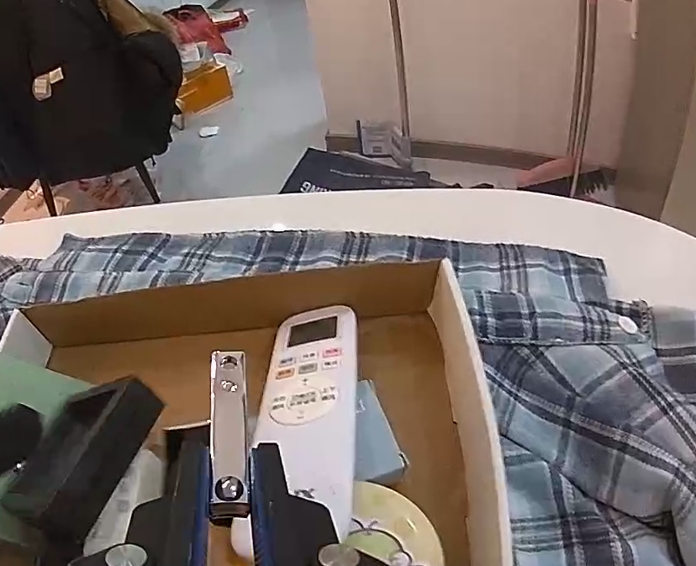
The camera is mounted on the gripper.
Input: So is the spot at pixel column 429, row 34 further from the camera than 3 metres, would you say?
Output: no
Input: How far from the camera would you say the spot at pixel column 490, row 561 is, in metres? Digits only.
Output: 0.17
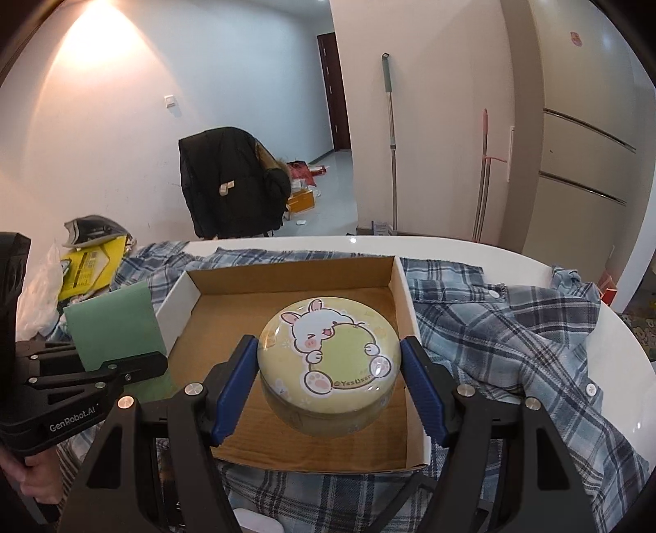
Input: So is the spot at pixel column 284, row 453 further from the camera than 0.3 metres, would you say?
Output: no
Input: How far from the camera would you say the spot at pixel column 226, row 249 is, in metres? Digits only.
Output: 0.38
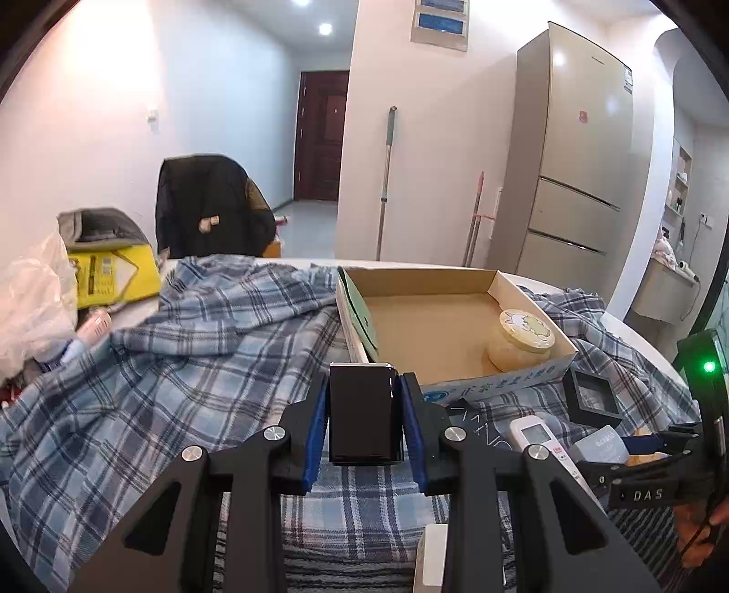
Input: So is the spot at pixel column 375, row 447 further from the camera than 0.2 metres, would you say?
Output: no
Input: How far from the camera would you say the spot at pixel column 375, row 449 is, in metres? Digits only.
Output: 0.10
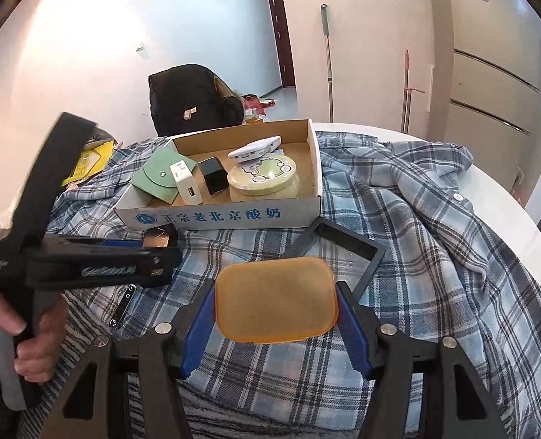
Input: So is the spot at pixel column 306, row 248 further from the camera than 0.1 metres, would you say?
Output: yes
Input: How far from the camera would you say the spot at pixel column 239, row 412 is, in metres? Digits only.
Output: 0.10
